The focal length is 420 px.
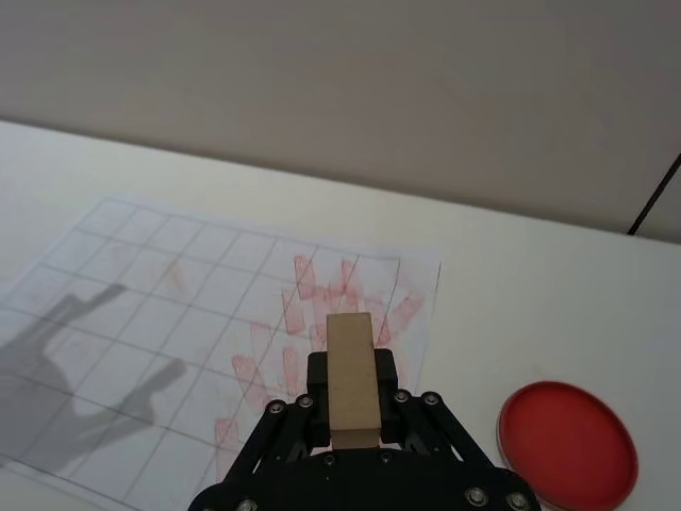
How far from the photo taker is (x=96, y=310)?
11.25 inches

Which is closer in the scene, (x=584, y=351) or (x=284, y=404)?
(x=284, y=404)

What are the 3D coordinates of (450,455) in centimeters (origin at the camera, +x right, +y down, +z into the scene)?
(3.1, 5.7, 11.8)

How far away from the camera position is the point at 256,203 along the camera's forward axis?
354mm

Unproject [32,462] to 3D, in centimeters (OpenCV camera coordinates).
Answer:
(-16.9, 11.3, 22.6)

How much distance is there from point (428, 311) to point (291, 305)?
9.4 centimetres

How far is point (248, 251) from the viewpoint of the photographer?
31.8cm

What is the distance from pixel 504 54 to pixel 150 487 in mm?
342

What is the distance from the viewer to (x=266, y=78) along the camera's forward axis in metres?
0.349

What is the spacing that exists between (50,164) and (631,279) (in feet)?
1.644

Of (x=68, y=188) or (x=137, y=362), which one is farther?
(x=68, y=188)

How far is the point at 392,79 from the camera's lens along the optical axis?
31.9cm

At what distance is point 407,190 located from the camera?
380 mm

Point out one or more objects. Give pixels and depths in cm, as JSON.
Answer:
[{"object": "small tan wooden rectangular stamp", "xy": [349, 351], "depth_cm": 15.3}]

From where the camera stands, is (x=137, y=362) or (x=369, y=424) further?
(x=137, y=362)

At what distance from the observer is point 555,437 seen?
227 mm

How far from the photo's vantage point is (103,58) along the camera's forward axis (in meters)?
0.382

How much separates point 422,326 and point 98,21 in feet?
1.226
